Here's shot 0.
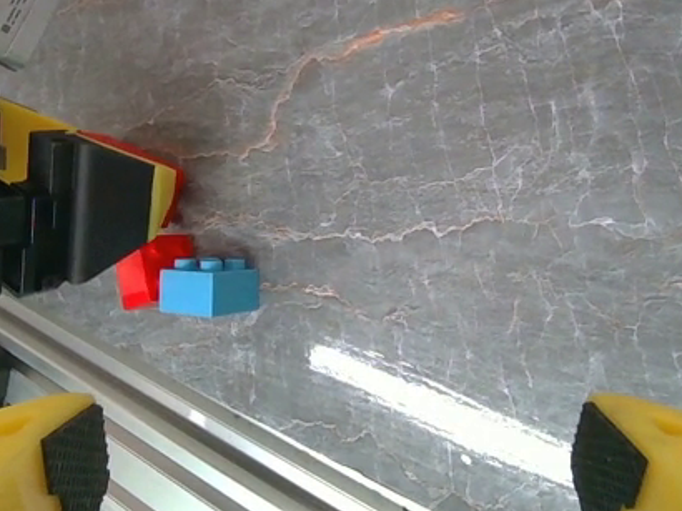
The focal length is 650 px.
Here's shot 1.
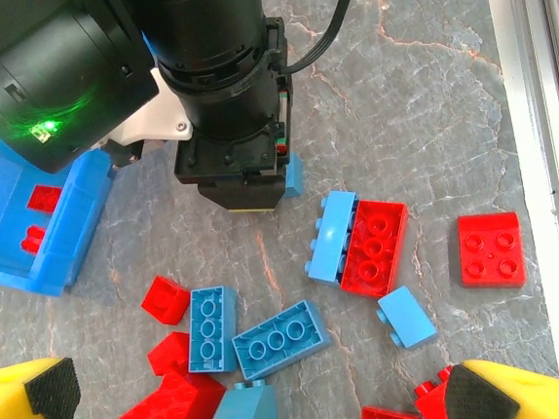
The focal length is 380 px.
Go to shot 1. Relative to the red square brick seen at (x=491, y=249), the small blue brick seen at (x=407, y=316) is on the left in the image.
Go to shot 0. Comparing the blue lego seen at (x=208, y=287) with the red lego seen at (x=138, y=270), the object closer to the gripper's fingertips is the blue lego.
